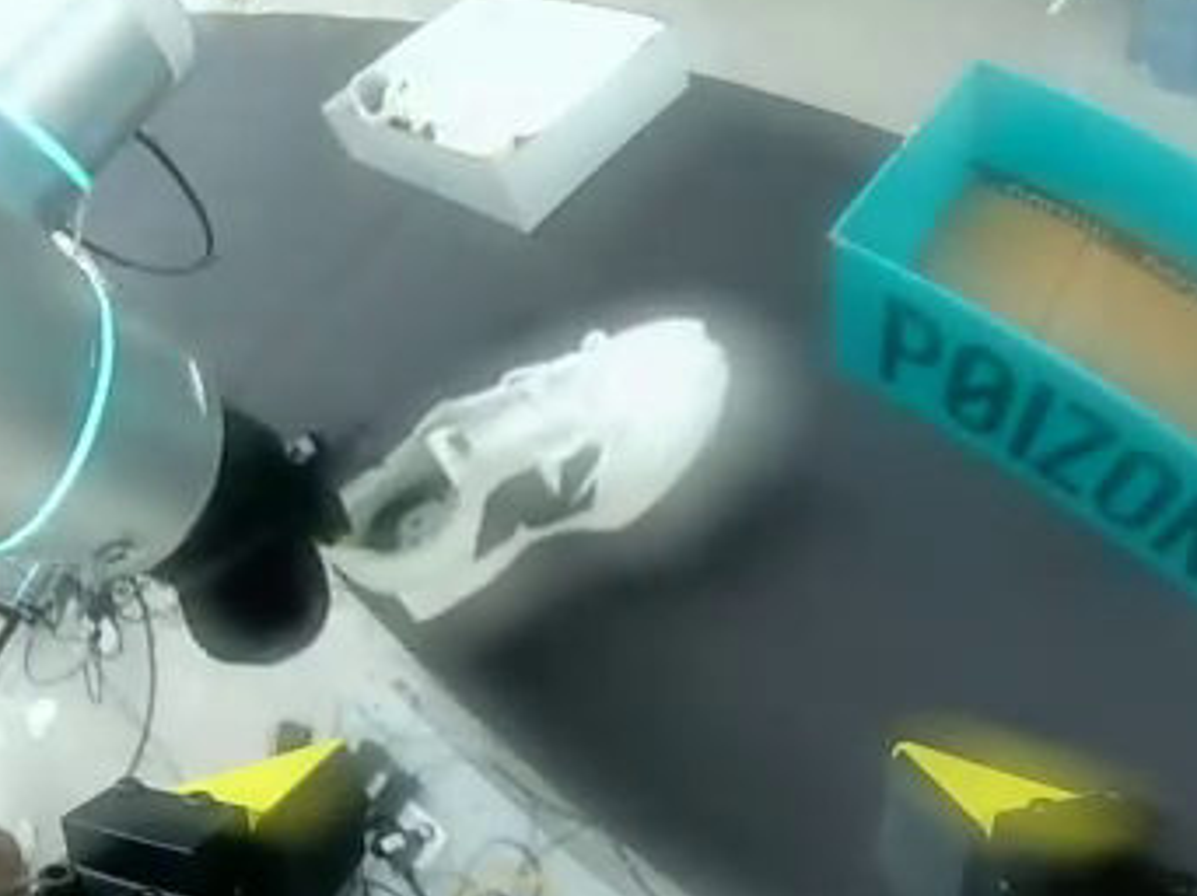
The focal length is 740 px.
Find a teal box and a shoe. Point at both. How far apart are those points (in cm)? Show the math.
Teal box: at (1093, 446), depth: about 42.5 cm
Shoe: at (579, 442), depth: about 45.4 cm
Difference across the image: about 34.2 cm
Depth difference = 45.4 - 42.5 = 2.9 cm
Distance = sqrt(difference across the image^2 + depth difference^2) = sqrt(34.2^2 + 2.9^2) = 34.3 cm
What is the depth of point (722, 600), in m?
0.545
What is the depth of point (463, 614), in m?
0.590
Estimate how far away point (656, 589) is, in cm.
56.1
